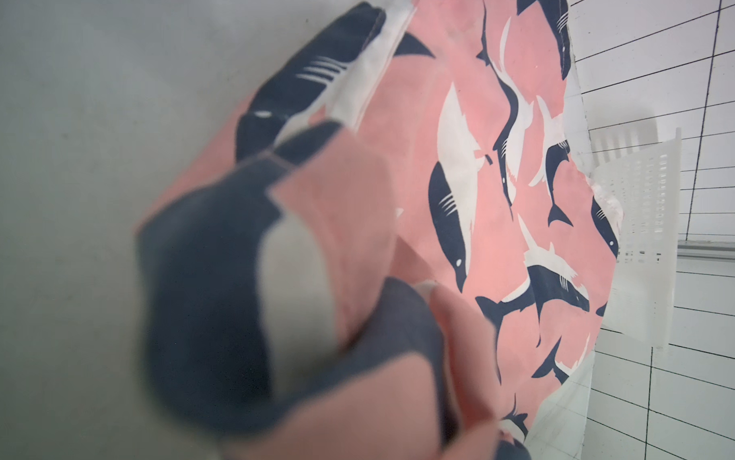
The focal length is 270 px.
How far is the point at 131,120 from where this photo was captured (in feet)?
0.227

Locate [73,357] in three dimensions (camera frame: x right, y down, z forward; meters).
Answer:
(-0.070, 0.028, 0.064)

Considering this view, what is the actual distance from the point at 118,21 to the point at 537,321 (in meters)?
0.256

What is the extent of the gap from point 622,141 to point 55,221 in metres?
0.679

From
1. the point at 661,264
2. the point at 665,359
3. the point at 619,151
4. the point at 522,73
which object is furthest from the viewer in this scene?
the point at 665,359

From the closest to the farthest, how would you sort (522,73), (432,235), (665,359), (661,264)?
1. (432,235)
2. (522,73)
3. (661,264)
4. (665,359)

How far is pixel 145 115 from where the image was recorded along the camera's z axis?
0.233ft

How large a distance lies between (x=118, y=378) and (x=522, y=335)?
21.4 centimetres

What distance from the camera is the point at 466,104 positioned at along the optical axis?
0.438 ft

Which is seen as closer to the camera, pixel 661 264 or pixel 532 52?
pixel 532 52

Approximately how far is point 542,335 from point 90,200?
256 mm

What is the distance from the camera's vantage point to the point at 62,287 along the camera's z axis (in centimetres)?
6.2

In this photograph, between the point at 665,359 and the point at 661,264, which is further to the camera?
the point at 665,359

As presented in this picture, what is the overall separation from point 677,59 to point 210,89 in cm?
55.5

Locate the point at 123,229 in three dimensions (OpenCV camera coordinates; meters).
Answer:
(-0.062, 0.000, 0.069)

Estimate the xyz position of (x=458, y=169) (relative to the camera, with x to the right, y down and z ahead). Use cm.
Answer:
(4.3, -2.7, 12.8)

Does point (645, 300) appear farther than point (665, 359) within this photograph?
No

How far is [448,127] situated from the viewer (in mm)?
121

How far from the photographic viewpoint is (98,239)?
66 mm

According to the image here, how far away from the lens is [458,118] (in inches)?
5.01

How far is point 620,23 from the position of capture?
34.0 centimetres

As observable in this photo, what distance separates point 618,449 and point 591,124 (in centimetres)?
62.3

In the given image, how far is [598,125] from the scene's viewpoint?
46.9 cm
